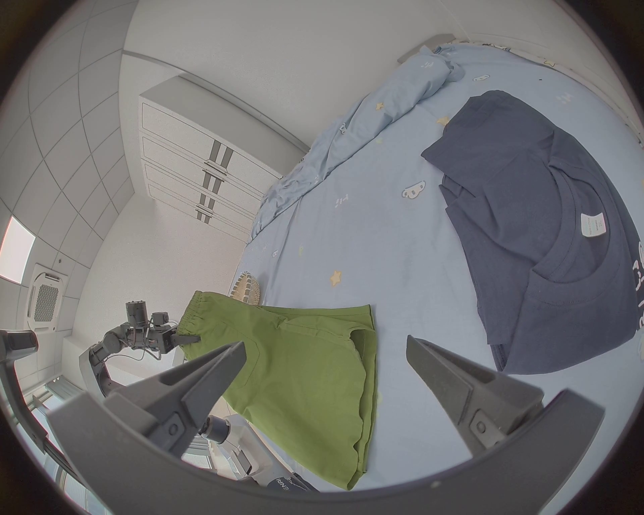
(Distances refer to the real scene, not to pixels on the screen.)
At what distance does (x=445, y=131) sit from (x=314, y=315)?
47.1 cm

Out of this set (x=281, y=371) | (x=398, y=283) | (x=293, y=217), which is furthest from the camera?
(x=293, y=217)

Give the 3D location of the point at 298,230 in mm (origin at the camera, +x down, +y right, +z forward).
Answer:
(-104, -86, 645)

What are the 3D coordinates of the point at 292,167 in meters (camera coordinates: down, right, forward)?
(-0.828, -0.265, 1.458)

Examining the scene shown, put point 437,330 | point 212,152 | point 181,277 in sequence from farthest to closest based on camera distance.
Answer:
point 181,277, point 212,152, point 437,330

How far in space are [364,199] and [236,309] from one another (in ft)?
1.384

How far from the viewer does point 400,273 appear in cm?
25.5

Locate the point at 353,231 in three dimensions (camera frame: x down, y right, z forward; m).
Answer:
(-0.061, 0.071, 0.390)

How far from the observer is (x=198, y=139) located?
1.069 m

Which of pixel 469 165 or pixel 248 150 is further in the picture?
pixel 248 150

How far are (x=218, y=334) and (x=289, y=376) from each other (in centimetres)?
19.9

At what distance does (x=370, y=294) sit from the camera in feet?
0.932

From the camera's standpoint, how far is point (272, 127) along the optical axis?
1409mm

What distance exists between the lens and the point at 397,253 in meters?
0.274

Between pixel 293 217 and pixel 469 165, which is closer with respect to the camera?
pixel 469 165

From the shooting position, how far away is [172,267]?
88.41 inches

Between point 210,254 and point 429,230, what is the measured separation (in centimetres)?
288.4

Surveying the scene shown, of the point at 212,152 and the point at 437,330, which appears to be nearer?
the point at 437,330

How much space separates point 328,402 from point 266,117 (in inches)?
77.69

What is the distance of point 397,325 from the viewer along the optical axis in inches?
8.83

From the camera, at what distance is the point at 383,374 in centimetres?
20.5

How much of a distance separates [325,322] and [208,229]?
2679mm

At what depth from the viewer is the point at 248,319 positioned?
396mm
